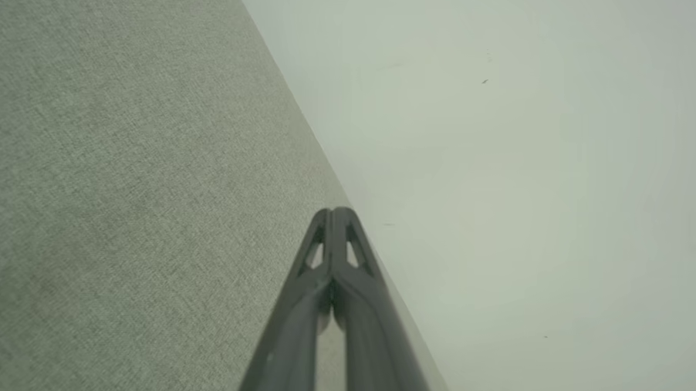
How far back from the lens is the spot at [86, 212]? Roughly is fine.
About 18 centimetres
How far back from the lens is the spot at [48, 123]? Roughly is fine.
About 18 centimetres
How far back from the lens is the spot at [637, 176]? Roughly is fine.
About 64 centimetres
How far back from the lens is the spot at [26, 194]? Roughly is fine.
About 15 centimetres
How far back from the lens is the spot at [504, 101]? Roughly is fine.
About 62 centimetres
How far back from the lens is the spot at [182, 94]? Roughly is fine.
About 29 centimetres
